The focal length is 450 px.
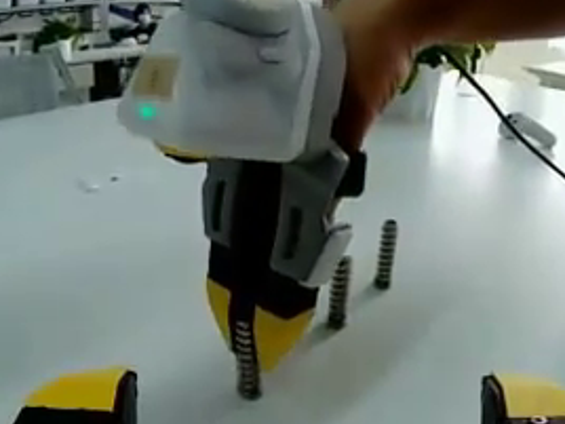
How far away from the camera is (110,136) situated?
82.9 cm

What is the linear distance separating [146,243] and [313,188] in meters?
0.288

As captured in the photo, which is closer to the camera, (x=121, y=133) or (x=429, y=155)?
(x=429, y=155)

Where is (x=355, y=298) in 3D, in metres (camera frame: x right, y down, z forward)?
(0.058, 0.071, 0.355)

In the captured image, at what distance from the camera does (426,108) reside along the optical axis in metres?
0.952

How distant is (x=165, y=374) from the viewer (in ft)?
0.898

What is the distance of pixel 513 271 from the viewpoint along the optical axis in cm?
38.3

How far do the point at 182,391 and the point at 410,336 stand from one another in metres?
0.165

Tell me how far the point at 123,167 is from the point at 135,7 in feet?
18.366

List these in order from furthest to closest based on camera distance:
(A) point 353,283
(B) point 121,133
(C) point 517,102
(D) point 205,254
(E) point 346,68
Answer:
(C) point 517,102
(B) point 121,133
(D) point 205,254
(A) point 353,283
(E) point 346,68

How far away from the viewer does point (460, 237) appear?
45.0 centimetres

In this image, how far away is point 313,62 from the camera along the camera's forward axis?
0.522ft

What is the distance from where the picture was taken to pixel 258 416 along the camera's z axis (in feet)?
0.801

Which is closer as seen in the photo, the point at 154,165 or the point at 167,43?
the point at 167,43

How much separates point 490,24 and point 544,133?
2.354 ft

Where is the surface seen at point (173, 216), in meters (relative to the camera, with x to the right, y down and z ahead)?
(-0.124, 0.006, 0.497)

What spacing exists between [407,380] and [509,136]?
745 mm

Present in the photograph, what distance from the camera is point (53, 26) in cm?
322.7

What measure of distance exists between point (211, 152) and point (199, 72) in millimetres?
29

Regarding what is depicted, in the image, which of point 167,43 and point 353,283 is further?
point 353,283

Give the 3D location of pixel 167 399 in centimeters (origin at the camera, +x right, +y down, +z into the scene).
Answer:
(-7.2, 11.7, 25.3)

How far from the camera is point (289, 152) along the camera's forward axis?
16.6cm

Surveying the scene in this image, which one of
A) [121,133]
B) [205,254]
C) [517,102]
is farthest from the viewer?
[517,102]
